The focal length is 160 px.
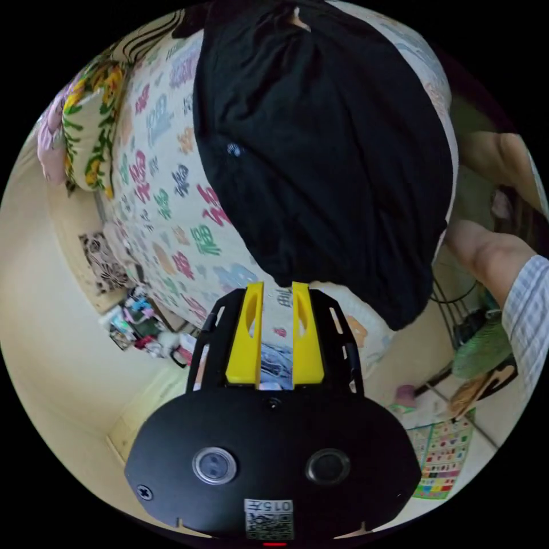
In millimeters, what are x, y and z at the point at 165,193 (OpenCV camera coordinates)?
(-387, -305, 433)

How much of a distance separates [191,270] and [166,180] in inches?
14.88

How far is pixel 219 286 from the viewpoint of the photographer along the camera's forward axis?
0.601 m

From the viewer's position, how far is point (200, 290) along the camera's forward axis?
709 millimetres

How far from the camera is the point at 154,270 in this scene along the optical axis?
941 mm

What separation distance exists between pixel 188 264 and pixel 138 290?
1342 millimetres

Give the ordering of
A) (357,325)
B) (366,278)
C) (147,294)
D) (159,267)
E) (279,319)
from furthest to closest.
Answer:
(147,294), (159,267), (279,319), (357,325), (366,278)

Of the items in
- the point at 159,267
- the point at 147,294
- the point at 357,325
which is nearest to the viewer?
the point at 357,325

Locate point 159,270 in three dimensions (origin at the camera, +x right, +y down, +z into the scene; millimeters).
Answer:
(-750, -65, 875)

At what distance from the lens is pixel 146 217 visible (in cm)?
59.0

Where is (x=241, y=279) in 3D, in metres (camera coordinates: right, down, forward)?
(-0.113, -0.001, 0.509)

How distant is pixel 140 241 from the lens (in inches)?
31.29

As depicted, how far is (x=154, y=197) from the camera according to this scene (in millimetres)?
473

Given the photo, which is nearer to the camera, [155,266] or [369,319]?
[369,319]

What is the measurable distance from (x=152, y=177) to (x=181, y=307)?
0.907 m

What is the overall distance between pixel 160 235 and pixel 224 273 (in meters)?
0.402

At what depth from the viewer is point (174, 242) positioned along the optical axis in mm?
578

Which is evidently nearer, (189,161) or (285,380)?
(189,161)

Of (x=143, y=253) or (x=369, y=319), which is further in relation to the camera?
(x=143, y=253)

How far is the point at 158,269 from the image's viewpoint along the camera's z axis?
0.877 meters

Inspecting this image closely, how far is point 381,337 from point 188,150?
2.453ft

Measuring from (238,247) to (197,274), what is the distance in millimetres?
310

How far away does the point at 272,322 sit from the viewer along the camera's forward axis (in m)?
0.578
